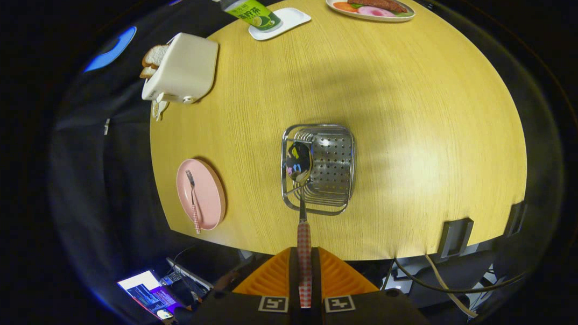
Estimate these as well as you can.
[request] Check if the round wooden table at (415, 115) is closer to camera than pixel (275, 92). Write 1 for yes and 0 for no.
[reply] 1
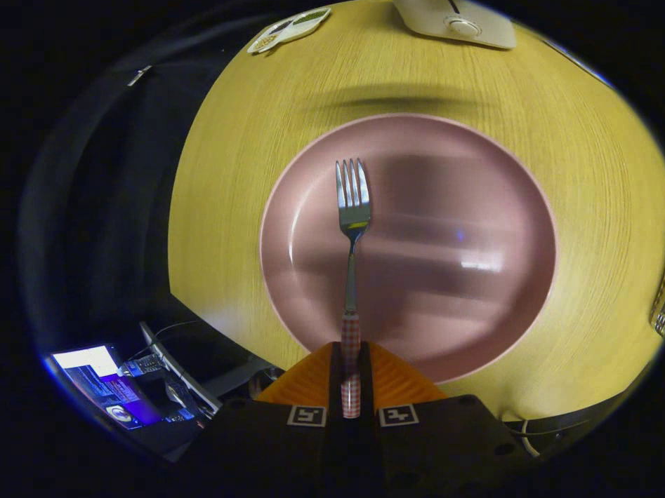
[request] Check if pixel (228, 222) is closer to camera than the pink plate at (460, 205). Write 1 for yes and 0 for no.
[reply] 0
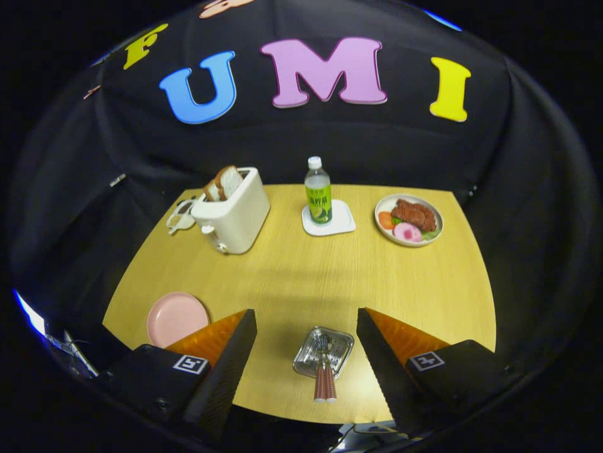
[request] Check if the white toaster at (233, 218) is closer to camera than the white coaster at (328, 222). Write 1 for yes and 0 for no.
[reply] 1
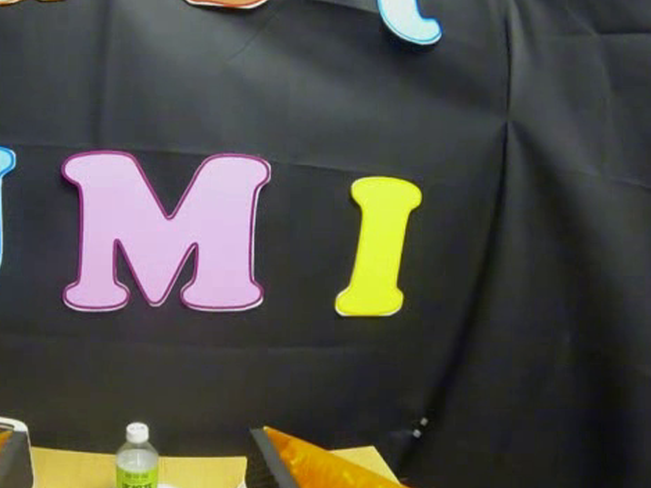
[request] Check if the green-labelled bottle at (136, 474) is closer to camera than pixel (379, 255). Write 1 for yes and 0 for no.
[reply] 1
